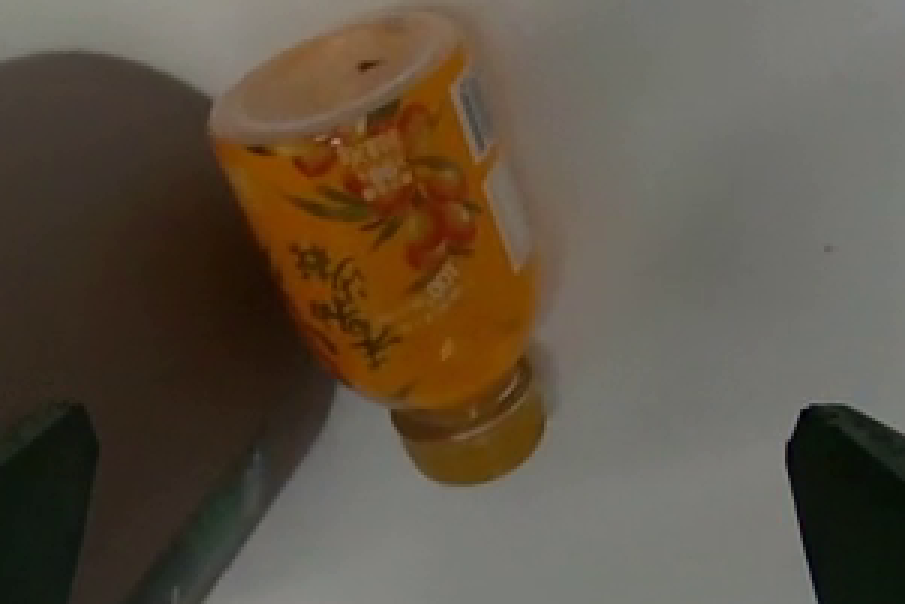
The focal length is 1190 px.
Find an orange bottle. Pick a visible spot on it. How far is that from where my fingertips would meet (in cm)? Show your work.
Where the fingertips would meet: at (438, 427), depth ≈ 14.9 cm
Orange bottle: at (362, 157), depth ≈ 25.5 cm
Ahead = object depth − fingertip depth = 25.5 − 14.9 = 10.6 cm
Right of the fingertips ≈ -1.8 cm
Down from the fingertips ≈ -4.2 cm
Straight-line distance = √(ahead² + right² + down²) = √(10.6² + (-1.8)² + (-4.2)²) = 11.5 cm
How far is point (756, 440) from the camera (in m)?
0.327
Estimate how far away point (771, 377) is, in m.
0.318
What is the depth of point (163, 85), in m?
0.335
